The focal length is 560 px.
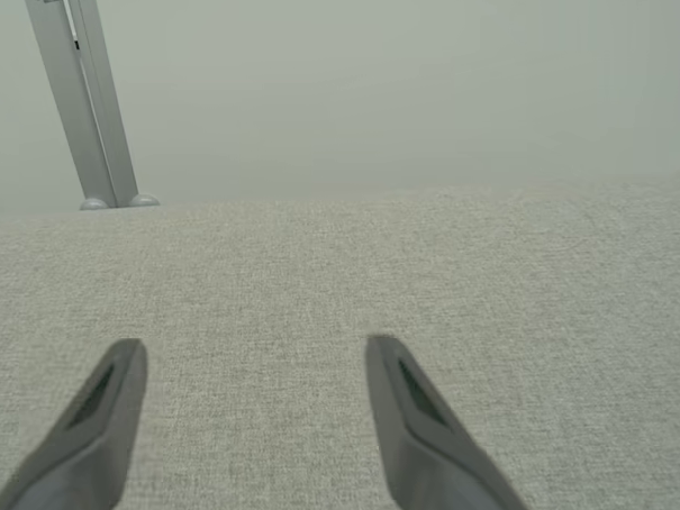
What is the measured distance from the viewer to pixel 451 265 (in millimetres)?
303

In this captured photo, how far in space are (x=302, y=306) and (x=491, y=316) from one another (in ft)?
0.280

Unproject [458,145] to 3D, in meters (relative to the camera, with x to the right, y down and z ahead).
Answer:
(0.134, -0.126, 0.699)

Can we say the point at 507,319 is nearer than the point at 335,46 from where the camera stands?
Yes

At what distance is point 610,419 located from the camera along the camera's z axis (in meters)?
0.217

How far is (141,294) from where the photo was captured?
0.274 m

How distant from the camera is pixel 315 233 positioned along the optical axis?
33.9cm

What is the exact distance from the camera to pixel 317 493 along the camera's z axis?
0.180m

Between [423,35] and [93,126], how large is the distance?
1.259 feet

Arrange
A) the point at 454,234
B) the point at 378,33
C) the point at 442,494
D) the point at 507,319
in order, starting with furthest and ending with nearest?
the point at 378,33 > the point at 454,234 > the point at 507,319 > the point at 442,494

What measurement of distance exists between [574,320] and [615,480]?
0.280 ft

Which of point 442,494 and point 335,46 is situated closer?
point 442,494

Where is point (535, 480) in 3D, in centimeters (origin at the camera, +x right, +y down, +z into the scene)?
(6.4, 7.5, 19.2)

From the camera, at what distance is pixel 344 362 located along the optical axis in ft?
0.769

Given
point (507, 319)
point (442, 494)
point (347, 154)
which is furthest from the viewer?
point (347, 154)

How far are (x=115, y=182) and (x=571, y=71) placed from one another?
538mm

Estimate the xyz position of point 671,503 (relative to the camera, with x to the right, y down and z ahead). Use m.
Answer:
(0.105, 0.080, 0.188)

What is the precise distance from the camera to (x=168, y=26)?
0.595m

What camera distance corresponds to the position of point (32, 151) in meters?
0.646

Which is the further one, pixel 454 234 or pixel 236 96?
pixel 236 96

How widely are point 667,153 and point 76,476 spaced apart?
788mm

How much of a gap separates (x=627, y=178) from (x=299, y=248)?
0.241m

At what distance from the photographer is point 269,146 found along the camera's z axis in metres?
0.675
